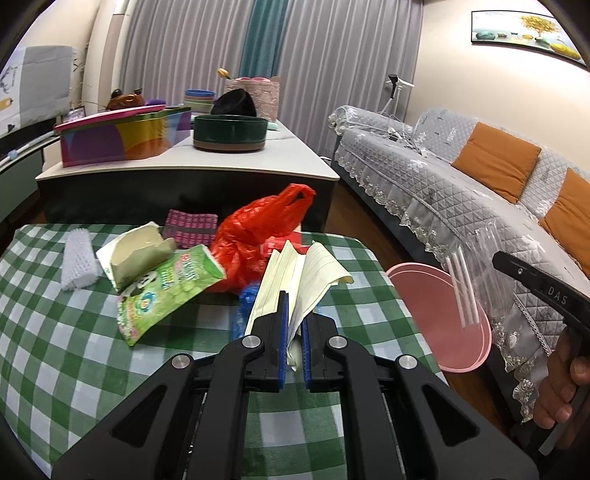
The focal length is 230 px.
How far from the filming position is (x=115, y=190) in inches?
10.50

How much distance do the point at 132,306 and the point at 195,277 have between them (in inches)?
2.98

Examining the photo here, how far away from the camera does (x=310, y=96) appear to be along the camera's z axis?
184.8 centimetres

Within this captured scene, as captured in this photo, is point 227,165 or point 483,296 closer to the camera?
point 227,165

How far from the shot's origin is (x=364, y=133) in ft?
4.302

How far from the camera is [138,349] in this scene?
0.157m

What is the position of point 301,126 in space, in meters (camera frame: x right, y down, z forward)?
(0.065, -1.114, 2.028)

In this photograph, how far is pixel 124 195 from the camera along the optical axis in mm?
275

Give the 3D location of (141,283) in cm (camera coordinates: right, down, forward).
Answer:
(-16.2, 4.5, 19.5)

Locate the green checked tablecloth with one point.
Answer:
[73,332]

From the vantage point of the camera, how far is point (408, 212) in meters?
0.843

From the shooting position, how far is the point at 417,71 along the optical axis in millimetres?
1613

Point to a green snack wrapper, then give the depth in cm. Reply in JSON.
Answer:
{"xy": [166, 284], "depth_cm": 18.6}

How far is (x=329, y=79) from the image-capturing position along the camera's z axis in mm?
1756

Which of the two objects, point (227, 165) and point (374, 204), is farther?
point (374, 204)

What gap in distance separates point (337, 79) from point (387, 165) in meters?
1.405

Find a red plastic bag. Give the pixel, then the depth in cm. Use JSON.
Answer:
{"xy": [258, 229], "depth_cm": 21.8}

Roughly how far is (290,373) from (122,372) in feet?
0.511

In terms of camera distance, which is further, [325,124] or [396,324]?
[325,124]

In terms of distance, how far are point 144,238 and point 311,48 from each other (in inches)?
88.53
